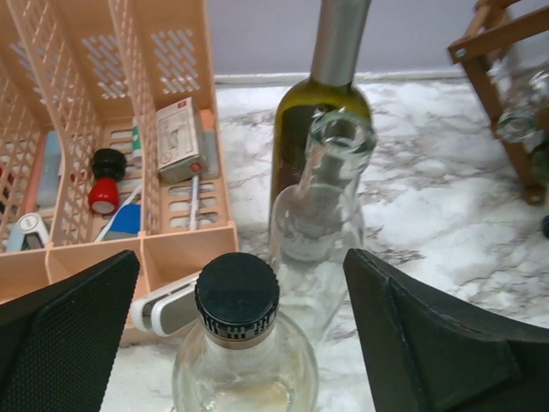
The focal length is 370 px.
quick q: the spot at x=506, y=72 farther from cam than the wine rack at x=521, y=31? yes
